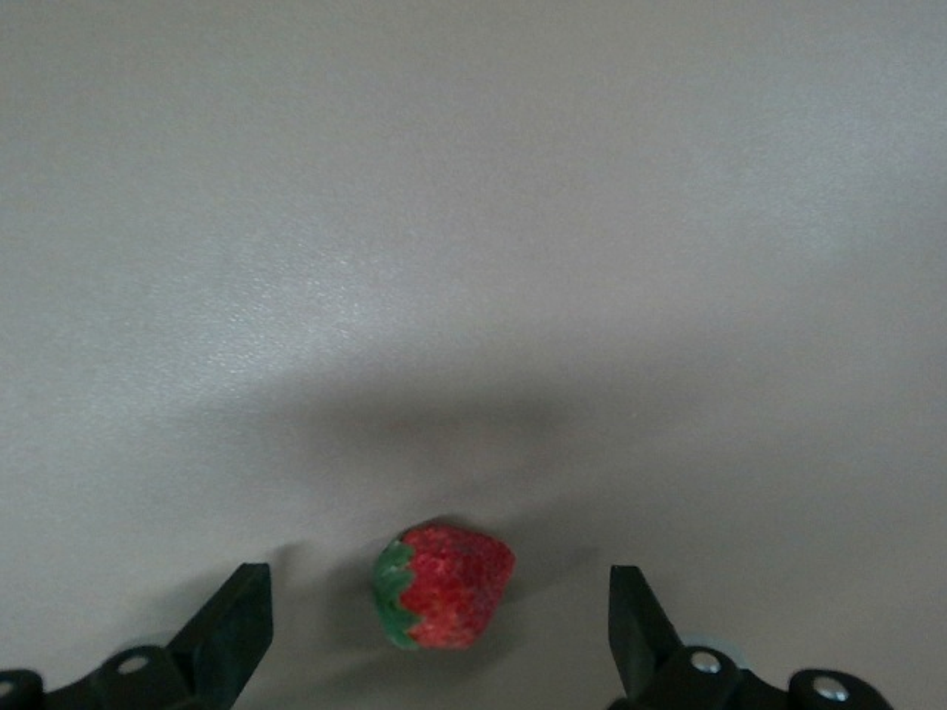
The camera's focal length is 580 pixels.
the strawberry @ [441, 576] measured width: 4 centimeters
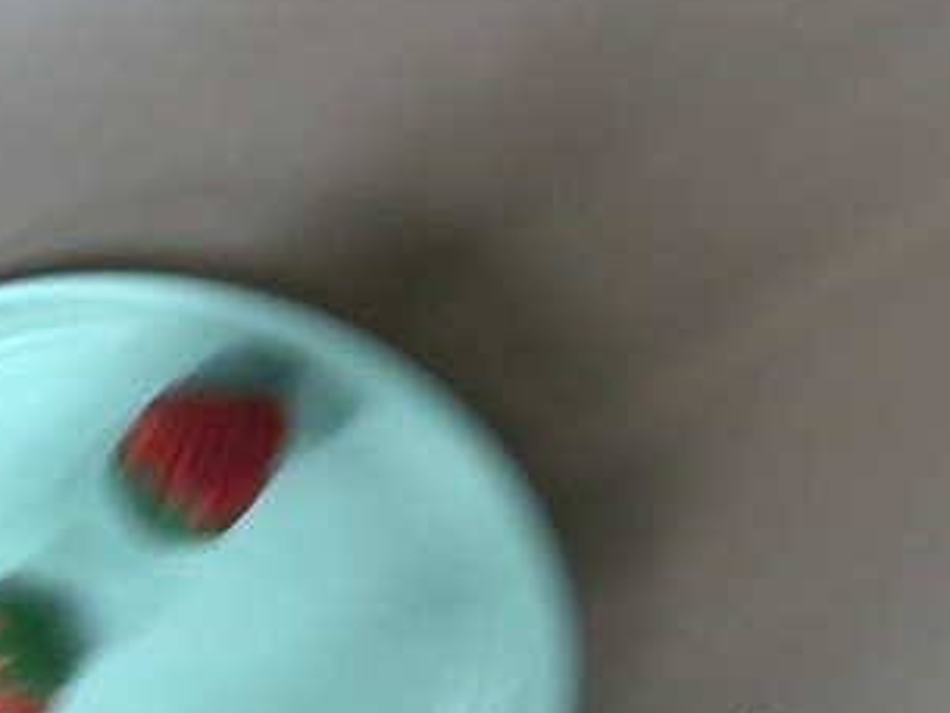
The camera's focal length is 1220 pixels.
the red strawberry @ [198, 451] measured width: 3 centimeters
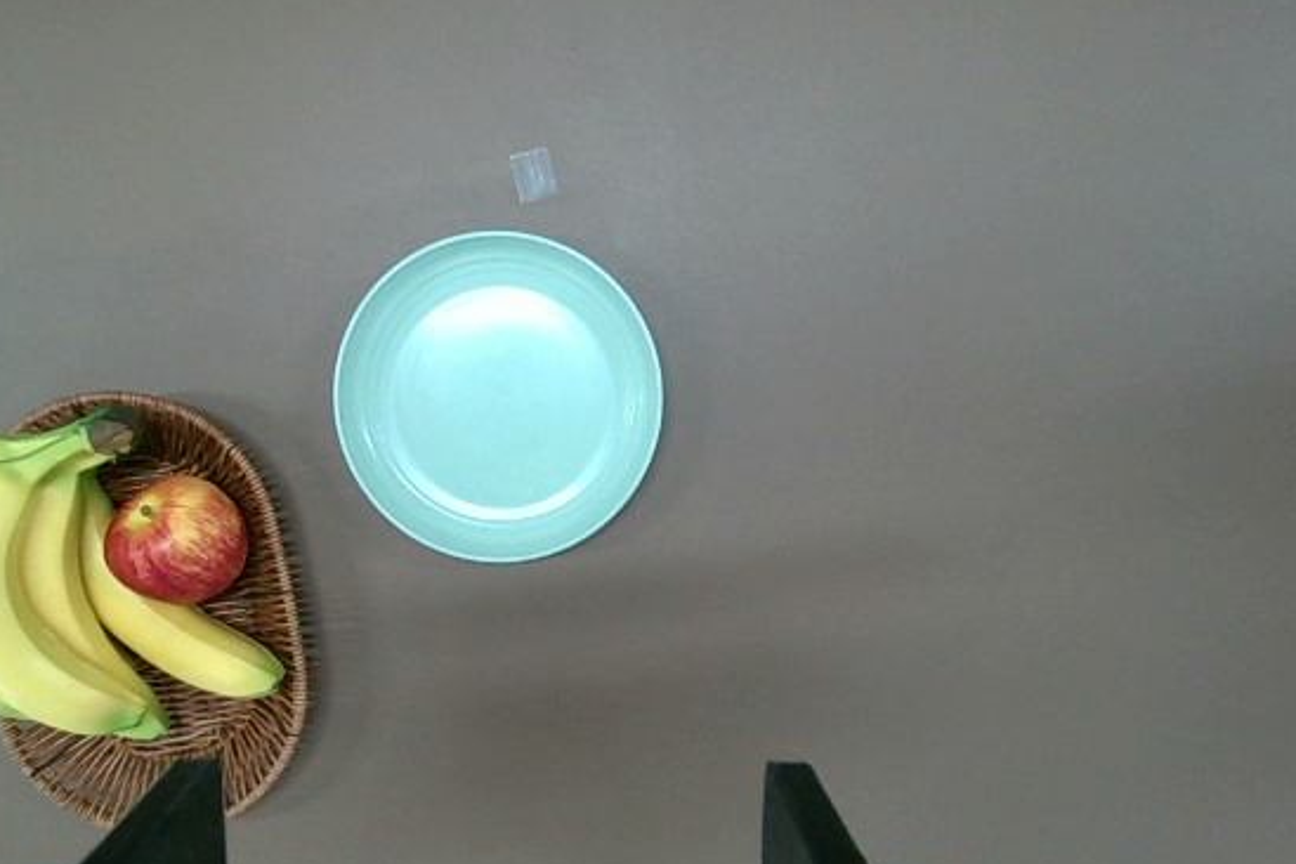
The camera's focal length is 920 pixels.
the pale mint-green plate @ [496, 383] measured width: 20 centimeters
